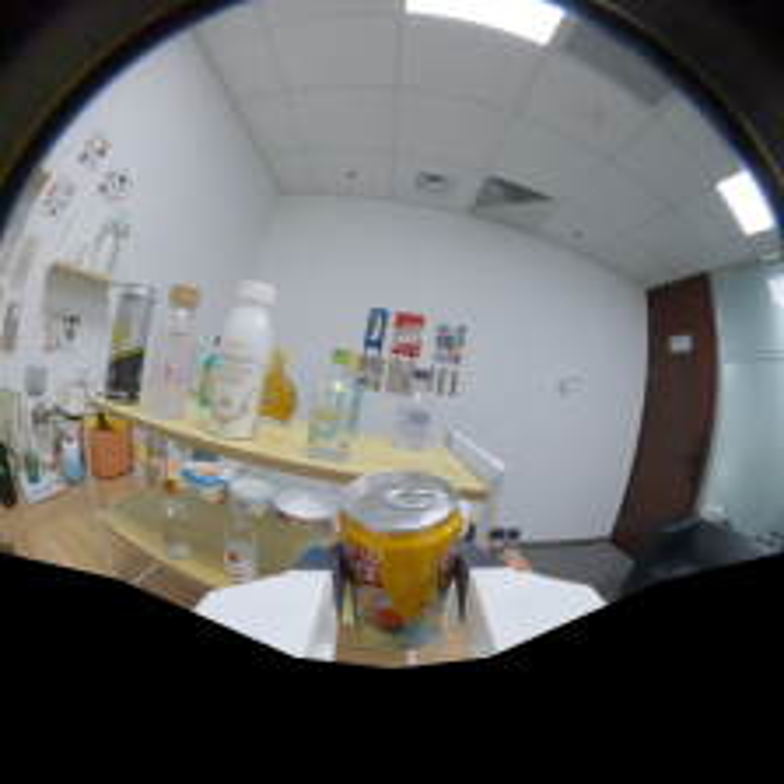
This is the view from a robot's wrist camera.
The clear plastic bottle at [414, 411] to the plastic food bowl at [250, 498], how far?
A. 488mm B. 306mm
A
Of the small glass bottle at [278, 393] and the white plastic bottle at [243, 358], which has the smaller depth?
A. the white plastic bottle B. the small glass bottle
A
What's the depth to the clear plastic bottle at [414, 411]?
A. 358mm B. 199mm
A
